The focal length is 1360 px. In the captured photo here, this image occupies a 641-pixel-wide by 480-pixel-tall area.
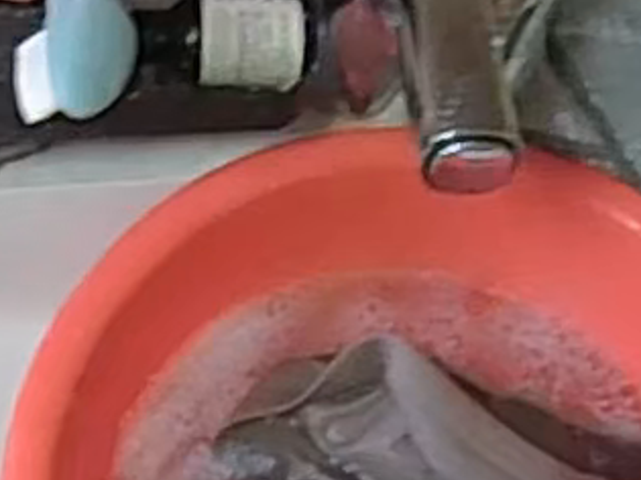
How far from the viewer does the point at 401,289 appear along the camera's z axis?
0.726 metres

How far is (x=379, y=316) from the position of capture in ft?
2.343

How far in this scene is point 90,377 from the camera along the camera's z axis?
1.997 ft

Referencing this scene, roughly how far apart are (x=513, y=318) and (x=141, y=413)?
0.661 ft

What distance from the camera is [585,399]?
27.85 inches

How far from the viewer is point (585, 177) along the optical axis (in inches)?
27.40

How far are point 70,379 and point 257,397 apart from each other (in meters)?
0.115

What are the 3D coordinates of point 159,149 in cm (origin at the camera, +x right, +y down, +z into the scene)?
(-8.1, -4.6, 68.3)

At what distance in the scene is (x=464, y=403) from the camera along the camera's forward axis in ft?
2.185

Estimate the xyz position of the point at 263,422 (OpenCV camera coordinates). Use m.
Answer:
(-0.029, 0.090, 0.678)

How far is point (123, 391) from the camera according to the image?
64.4 centimetres

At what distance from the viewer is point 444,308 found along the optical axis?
72.3cm

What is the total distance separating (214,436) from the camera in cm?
67.4

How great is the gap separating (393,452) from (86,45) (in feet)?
0.827

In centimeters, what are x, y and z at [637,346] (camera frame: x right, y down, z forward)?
(15.8, 5.3, 70.4)
